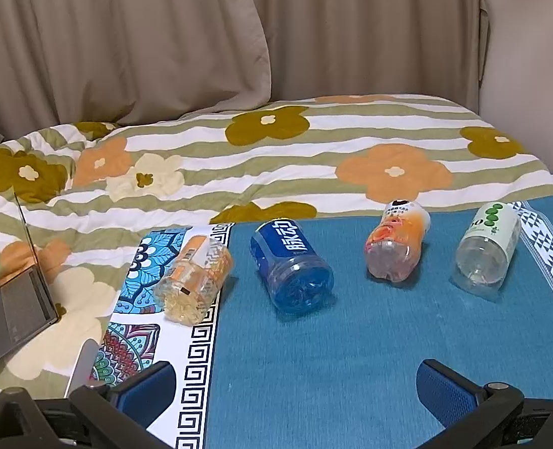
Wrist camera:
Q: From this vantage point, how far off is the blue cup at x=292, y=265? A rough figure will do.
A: about 348 millimetres
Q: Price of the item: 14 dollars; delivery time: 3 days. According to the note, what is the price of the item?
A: The price of the item is 14 dollars.
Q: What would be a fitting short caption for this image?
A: Plastic bottles on a blue cloth
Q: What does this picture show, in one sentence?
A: Four plastic bottles lie on a blue cloth with a patterned border, in front of a floral striped bedspread and a curtain, with gripper jaws at the bottom edge.
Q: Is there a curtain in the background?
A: Yes, a brownish-grey curtain hangs at the back.
